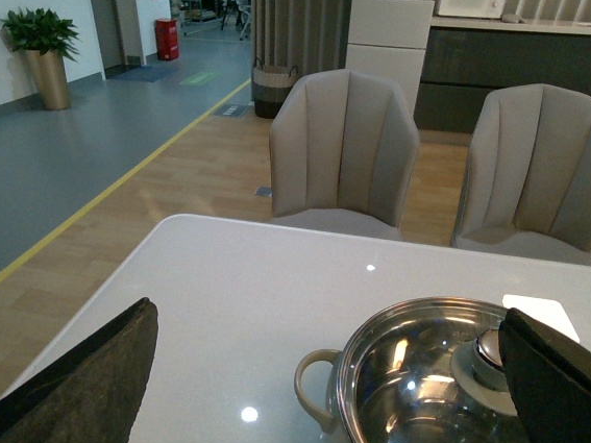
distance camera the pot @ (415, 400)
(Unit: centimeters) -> Estimated at 42.7cm.
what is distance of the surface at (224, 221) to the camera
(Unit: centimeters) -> 84.7cm.
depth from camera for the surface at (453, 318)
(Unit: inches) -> I'd say 16.7in.
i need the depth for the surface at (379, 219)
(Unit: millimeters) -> The surface at (379, 219) sits about 1474mm away.
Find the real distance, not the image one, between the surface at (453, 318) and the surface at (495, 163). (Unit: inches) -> Somewhere around 41.2in.
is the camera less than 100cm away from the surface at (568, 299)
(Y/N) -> Y
